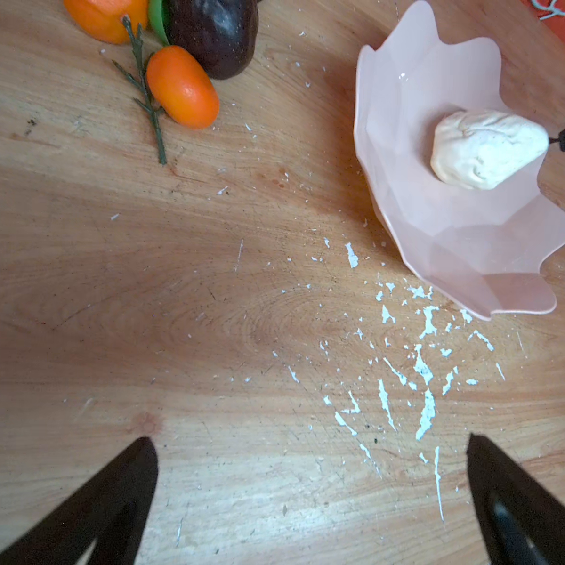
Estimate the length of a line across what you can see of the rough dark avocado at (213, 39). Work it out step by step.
Actual size ≈ 5.2 cm
Edges: (168, 39), (255, 39)
Size in pixels = 255 − 168 = 87 px
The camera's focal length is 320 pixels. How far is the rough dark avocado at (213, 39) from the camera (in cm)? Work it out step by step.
Distance from the camera = focal length × actual size / size in pixels = 320 × 5.2 / 87 = 19.1 cm
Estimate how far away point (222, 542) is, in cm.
17.8
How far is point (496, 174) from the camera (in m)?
0.283
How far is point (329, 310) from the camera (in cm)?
24.1
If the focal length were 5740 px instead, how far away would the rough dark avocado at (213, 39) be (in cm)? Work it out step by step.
Distance from the camera = focal length × actual size / size in pixels = 5740 × 5.2 / 87 = 343.1 cm
